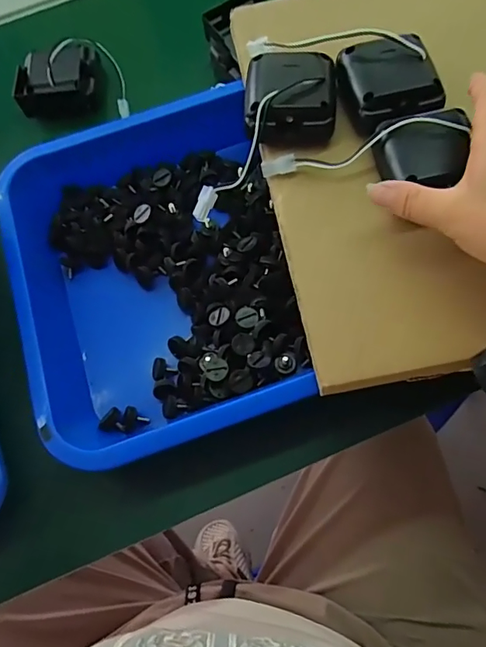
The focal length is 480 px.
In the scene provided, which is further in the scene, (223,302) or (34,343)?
(223,302)

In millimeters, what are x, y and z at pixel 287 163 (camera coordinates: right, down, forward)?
(32, -115, 340)

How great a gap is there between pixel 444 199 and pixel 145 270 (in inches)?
8.53

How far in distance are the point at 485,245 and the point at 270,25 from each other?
279mm

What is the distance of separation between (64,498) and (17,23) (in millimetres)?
475

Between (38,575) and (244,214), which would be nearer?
(38,575)

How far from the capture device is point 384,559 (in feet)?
1.381

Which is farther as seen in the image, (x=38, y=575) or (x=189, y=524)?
(x=189, y=524)

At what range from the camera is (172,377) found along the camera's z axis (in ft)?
1.136

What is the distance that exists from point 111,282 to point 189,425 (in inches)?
5.92

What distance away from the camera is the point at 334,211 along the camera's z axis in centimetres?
33.1

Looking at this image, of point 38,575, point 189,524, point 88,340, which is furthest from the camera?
point 189,524

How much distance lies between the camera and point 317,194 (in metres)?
0.337

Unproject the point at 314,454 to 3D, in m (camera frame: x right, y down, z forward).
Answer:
(0.049, 0.091, 0.328)

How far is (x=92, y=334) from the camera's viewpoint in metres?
0.371

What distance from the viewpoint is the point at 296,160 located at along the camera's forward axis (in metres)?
0.339

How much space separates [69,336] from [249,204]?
176 mm

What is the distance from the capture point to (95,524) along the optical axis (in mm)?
320

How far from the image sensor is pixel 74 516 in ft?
1.049

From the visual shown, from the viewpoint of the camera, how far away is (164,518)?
0.322 meters

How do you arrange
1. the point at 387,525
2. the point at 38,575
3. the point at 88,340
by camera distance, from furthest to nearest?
the point at 387,525
the point at 88,340
the point at 38,575

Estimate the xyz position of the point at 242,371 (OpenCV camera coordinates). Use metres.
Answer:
(0.000, 0.033, 0.326)

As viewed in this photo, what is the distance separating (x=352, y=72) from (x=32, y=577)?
1.361ft
